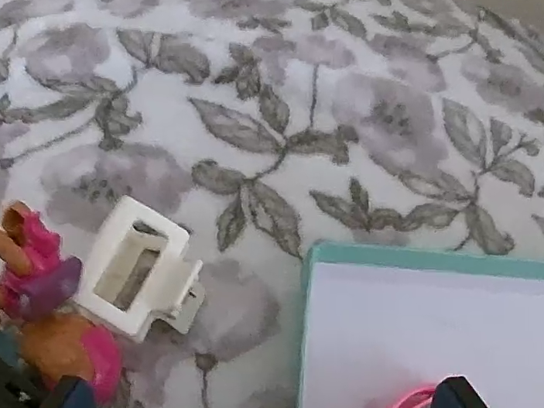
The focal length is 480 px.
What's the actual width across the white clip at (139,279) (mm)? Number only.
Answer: 54
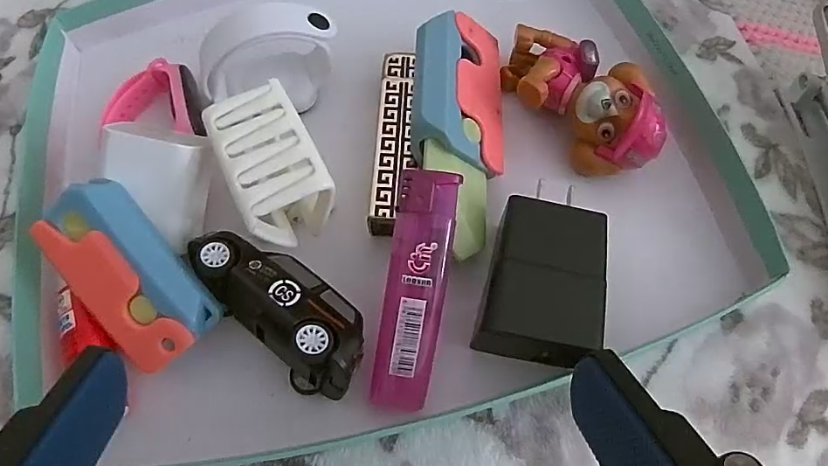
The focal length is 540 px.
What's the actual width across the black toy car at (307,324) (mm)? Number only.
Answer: 29
